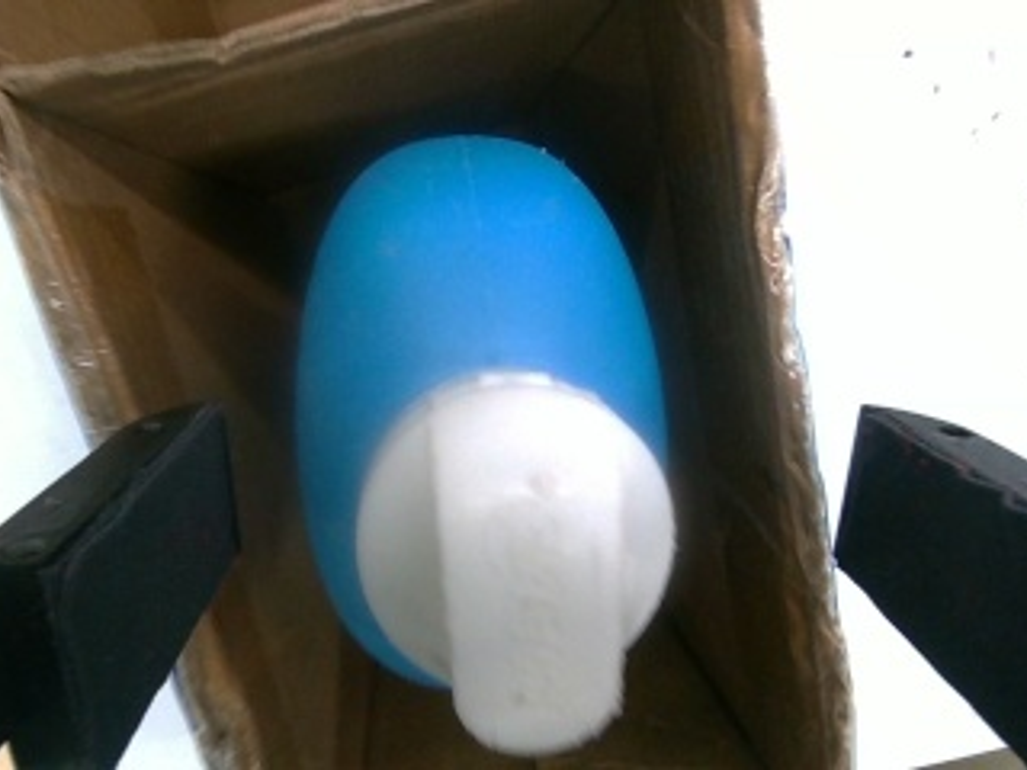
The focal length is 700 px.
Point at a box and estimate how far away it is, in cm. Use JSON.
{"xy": [187, 117], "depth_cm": 11.4}
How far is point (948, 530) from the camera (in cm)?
7.6
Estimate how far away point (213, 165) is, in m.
0.15
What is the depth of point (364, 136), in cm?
16.5
